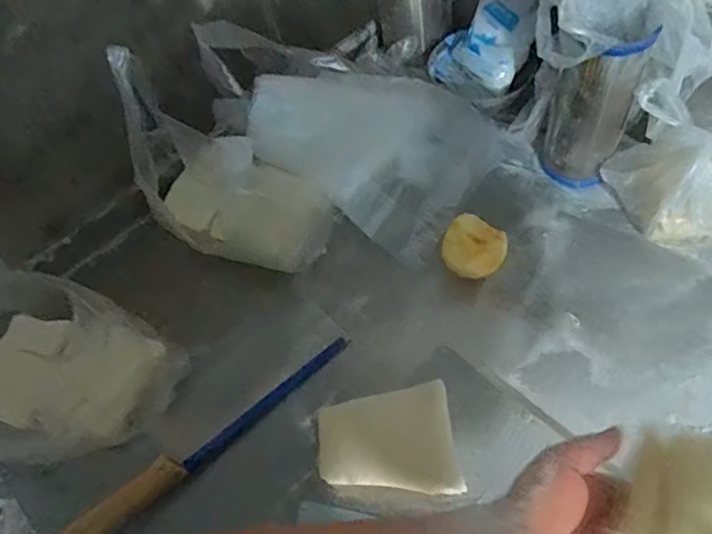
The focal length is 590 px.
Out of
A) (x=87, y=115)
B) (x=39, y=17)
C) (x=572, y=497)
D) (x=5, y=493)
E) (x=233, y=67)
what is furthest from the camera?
(x=87, y=115)

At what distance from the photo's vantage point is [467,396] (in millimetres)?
555

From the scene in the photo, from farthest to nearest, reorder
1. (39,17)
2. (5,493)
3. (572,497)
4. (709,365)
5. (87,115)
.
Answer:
(87,115) > (39,17) > (5,493) > (709,365) > (572,497)

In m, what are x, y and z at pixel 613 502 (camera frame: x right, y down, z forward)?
(0.172, 0.157, 0.378)

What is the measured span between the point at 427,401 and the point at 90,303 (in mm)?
327

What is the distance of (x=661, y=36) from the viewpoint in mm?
568

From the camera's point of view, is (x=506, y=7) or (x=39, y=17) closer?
(x=506, y=7)

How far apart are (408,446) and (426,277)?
0.208 metres

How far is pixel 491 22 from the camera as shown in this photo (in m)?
0.741

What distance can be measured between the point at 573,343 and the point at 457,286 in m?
0.136

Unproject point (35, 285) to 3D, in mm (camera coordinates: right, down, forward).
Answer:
(-347, 21, 671)

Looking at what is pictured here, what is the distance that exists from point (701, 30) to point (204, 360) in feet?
2.004

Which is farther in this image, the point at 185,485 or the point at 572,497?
the point at 185,485

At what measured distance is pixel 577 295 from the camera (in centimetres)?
63.0

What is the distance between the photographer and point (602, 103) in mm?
617

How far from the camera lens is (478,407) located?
1.805 feet

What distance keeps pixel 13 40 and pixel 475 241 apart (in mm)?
806

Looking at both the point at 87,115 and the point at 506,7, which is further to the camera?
the point at 87,115

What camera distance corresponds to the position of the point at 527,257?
2.179 feet

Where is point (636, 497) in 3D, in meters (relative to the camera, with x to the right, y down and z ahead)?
(0.177, 0.145, 0.356)

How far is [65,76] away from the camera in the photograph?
1.071 m

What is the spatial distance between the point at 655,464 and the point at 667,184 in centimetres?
35.4

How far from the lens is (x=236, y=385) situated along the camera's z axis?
24.31 inches
